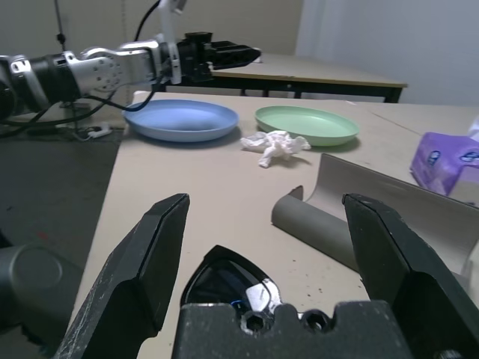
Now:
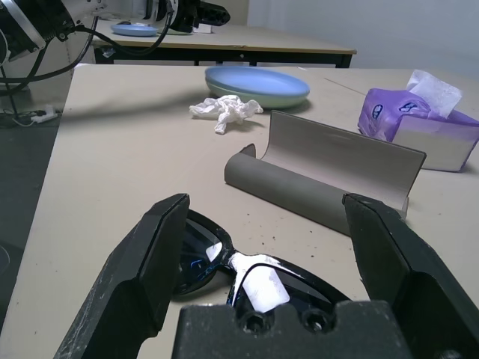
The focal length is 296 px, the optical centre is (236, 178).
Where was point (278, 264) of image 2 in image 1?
hidden
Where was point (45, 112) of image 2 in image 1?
[101, 128]
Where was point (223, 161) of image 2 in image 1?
[271, 202]
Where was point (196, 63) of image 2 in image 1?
[243, 91]
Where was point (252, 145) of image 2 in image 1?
[301, 187]
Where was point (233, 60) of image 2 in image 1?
[279, 89]
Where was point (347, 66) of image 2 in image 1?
[396, 100]
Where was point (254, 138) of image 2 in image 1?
[301, 178]
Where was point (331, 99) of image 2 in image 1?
[381, 138]
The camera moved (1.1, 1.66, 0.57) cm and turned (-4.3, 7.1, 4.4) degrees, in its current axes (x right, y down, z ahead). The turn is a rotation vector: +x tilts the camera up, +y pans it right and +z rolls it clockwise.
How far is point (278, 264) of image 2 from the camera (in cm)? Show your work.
Same point in image 1: hidden, so can't triangulate
Depth by eye ~ 17.0 cm
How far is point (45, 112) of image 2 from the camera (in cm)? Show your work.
Same point in image 1: (101, 128)
Lens distortion: small
Corrected for the turn = (101, 128) rotated by (4.3, -7.1, -4.4) degrees = (47, 113)
Shift in x = 47 - 45 = 2 px, too small to triangulate
Depth by eye ~ 226.0 cm
